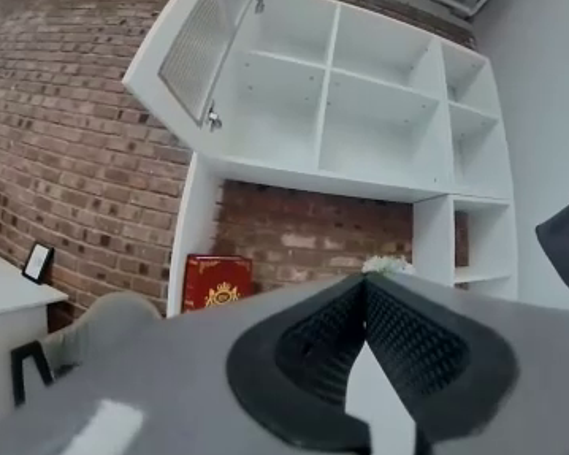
Which has the lower depth value, the spot at pixel (316, 368) or the spot at pixel (373, 0)? Reply in plain English.
Comparing the spot at pixel (316, 368) with the spot at pixel (373, 0), the nearer to the camera is the spot at pixel (316, 368).

is the spot at pixel (316, 162) closer than 87 cm to the camera
(yes/no)
yes

distance camera the spot at pixel (157, 279)
Reply in plain English.
Relative to the camera, the spot at pixel (157, 279) sits at a depth of 87.1 cm.

Tell me how far into the scene the spot at pixel (243, 59) sits, measured from the camera. Reply in plain English.
Along the camera's viewing axis, the spot at pixel (243, 59) is 61.6 cm out.

